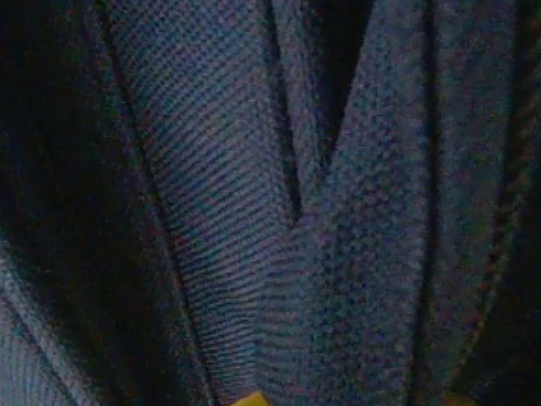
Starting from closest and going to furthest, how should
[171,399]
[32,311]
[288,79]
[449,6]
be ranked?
[449,6] < [288,79] < [32,311] < [171,399]

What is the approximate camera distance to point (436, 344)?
0.067 metres

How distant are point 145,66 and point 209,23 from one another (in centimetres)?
1.4

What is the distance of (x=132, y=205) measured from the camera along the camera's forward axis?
4.28 inches

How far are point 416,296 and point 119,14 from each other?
2.03 inches

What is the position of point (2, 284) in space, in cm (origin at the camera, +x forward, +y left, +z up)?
(10.6, 3.7, -1.1)

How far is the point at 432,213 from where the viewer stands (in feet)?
0.205

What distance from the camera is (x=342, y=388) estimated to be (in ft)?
0.224

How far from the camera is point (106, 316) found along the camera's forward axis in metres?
0.118

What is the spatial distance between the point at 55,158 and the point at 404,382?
6.2 centimetres

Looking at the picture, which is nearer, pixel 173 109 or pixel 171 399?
pixel 173 109

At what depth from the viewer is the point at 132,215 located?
0.359 ft

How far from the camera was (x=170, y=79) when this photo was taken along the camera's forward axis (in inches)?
3.63

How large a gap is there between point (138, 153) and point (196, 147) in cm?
1.1

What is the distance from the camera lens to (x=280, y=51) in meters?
0.079

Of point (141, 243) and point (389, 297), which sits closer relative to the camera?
point (389, 297)

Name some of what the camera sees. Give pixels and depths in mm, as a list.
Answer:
- navy webbing strap [374, 179]: 64 mm

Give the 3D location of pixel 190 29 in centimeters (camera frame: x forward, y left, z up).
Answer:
(8.5, 0.9, 2.0)
